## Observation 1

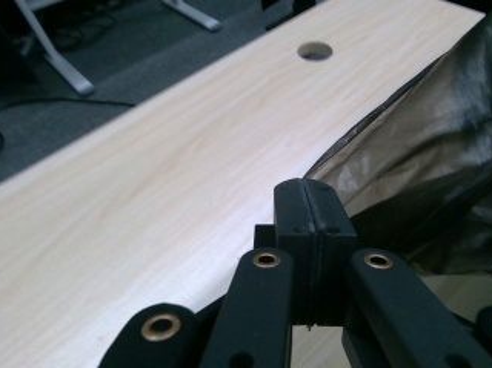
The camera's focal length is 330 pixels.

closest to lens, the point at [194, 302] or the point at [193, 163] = the point at [194, 302]
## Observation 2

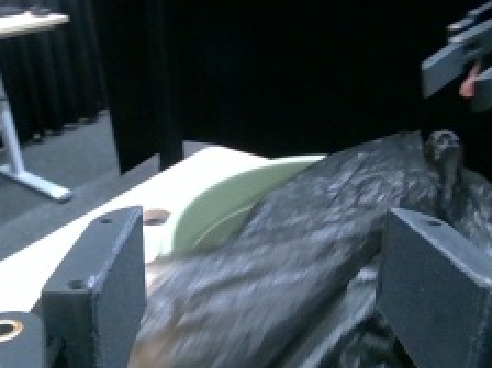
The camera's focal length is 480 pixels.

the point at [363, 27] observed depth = 139.8 cm
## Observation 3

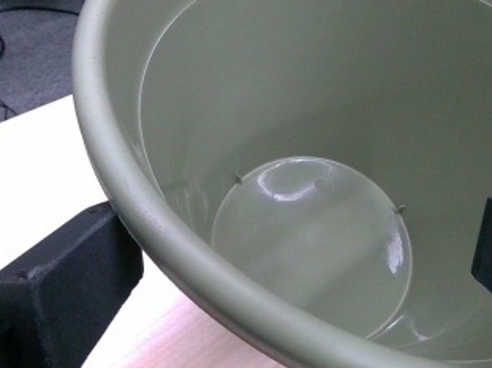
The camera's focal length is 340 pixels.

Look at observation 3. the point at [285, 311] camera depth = 6.1 cm
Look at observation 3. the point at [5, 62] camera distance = 136.3 cm
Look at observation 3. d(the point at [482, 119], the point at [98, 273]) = 18.0 cm
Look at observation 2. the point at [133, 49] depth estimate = 173.1 cm
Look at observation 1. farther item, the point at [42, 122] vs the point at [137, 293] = the point at [42, 122]
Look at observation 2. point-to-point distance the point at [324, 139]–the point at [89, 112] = 178.2 cm
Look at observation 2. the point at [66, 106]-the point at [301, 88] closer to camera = the point at [301, 88]
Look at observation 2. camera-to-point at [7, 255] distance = 169.5 cm
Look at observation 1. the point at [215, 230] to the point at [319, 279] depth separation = 22.8 cm
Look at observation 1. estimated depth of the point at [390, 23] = 48.7 cm
